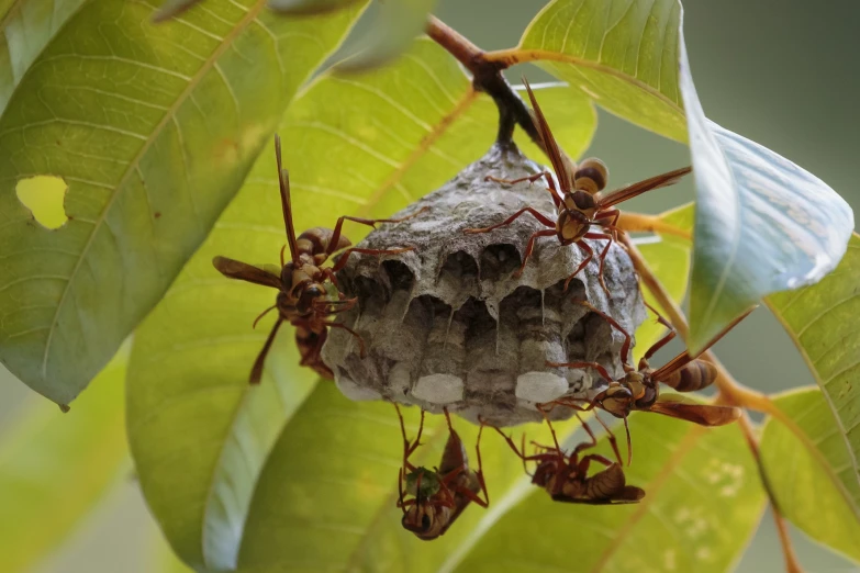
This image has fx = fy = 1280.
Edge to edge, how wide is the green leaf at pixel column 216, row 313?
a. 67 mm b. 34 mm
b.

Would you say the wasp nest comb at pixel column 480, row 304 is wider than 46 mm?
a. Yes b. No
b.

